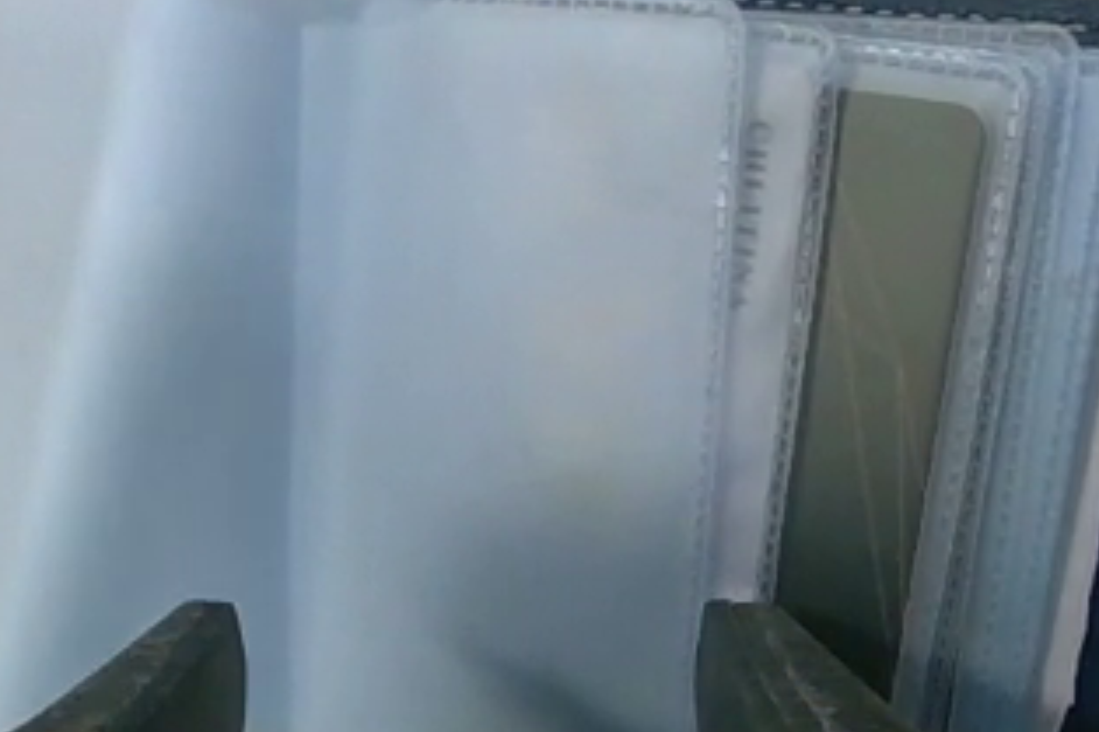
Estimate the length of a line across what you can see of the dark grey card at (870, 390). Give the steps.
Physical span: about 1.3 cm
Edge pixels: (806, 379), (941, 402)
Apparent span = sqrt((941 - 806)^2 + (402 - 379)^2) = 137 px
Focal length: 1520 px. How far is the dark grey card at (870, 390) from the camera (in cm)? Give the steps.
Distance from the camera = focal length * physical span / apparent span = 1520 * 1.3 / 137 = 14.4 cm
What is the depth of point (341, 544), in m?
0.177
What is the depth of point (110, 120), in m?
0.162
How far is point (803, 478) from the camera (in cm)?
14.6
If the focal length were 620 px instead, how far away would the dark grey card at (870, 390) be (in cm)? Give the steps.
Distance from the camera = focal length * physical span / apparent span = 620 * 1.3 / 137 = 5.9 cm
